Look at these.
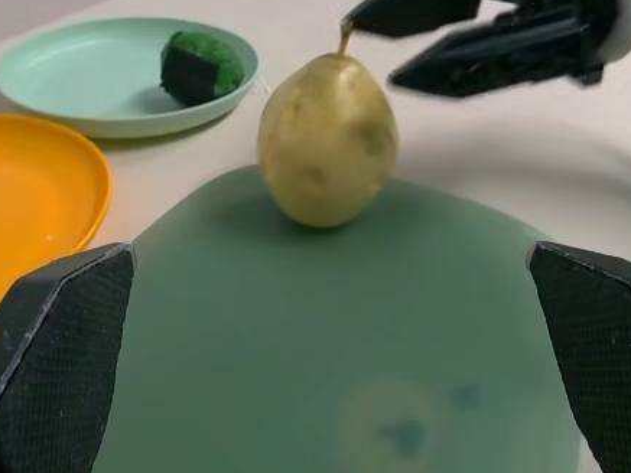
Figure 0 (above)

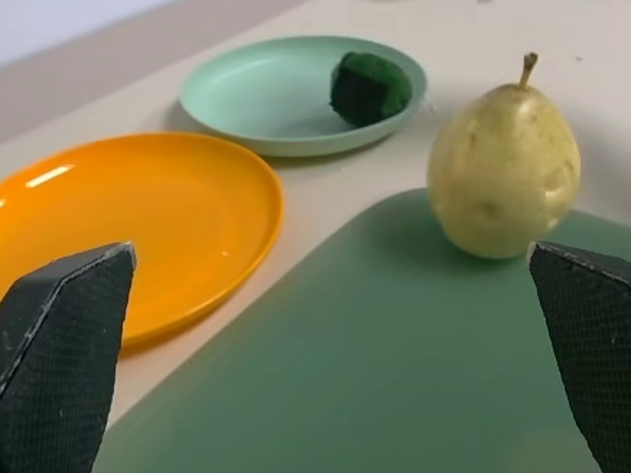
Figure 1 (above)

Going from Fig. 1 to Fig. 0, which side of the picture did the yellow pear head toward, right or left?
left

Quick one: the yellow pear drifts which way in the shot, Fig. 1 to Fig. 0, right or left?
left

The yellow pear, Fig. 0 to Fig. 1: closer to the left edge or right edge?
right edge

